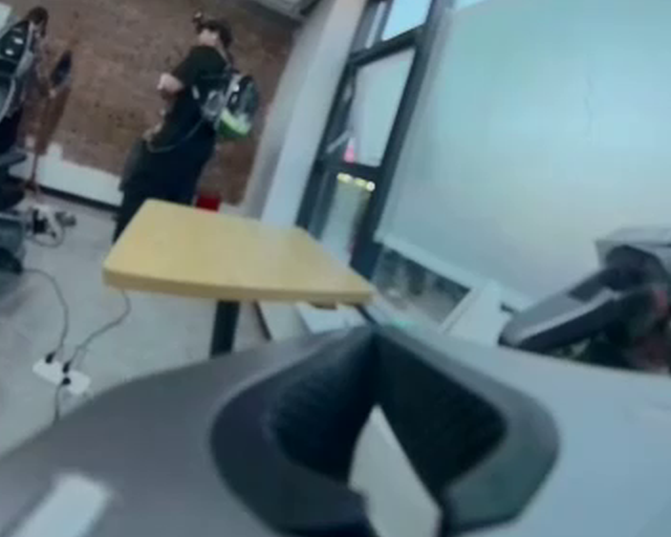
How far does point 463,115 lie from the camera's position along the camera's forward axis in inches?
40.71

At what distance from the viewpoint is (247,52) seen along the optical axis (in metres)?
2.49

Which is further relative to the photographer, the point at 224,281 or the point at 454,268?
the point at 454,268

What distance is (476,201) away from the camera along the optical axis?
99.1 cm

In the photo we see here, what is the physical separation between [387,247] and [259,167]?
187.0 cm

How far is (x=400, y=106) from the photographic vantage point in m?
1.24

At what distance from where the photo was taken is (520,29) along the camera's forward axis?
0.74 m

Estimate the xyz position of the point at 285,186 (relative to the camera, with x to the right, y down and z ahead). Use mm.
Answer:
(-390, -613, 2141)

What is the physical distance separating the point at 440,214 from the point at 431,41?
917 mm

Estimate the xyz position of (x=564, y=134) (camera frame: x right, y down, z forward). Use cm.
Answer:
(72.6, -38.2, 67.1)

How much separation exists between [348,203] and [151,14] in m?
2.82

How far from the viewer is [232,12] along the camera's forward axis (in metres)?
2.22

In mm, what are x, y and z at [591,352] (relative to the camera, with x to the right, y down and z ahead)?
(185, 76, 174)

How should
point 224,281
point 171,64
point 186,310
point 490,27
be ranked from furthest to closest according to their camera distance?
point 171,64
point 186,310
point 490,27
point 224,281

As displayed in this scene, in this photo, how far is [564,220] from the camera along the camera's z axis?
70.4 centimetres

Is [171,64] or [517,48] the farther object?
[171,64]

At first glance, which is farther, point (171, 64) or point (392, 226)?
point (171, 64)

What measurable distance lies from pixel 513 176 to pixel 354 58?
1.65m

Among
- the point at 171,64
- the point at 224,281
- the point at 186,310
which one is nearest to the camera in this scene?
the point at 224,281

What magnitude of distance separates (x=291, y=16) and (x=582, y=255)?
11.625ft

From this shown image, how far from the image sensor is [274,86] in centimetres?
277.5

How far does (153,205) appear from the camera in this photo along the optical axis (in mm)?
933

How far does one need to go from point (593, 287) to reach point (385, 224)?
4.198 ft
